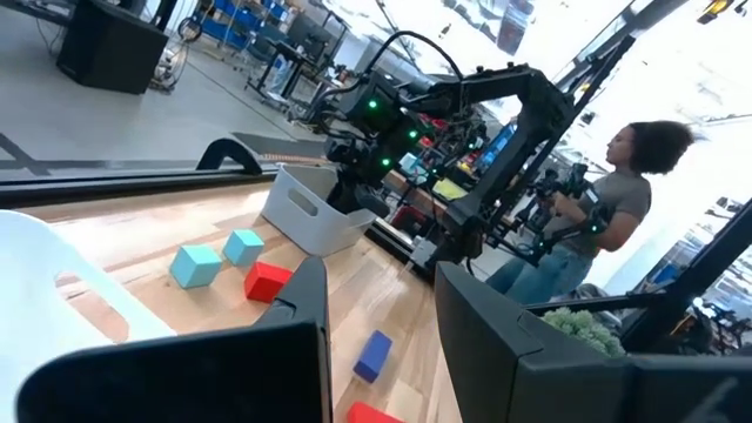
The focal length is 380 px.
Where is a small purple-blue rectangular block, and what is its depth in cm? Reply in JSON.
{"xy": [371, 360], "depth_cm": 40.2}
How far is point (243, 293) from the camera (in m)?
0.397
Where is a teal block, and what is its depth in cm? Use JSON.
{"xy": [196, 263], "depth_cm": 34.7}
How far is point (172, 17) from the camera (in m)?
3.564
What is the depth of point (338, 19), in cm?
436.7
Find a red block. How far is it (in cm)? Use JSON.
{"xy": [267, 277], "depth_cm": 39.5}
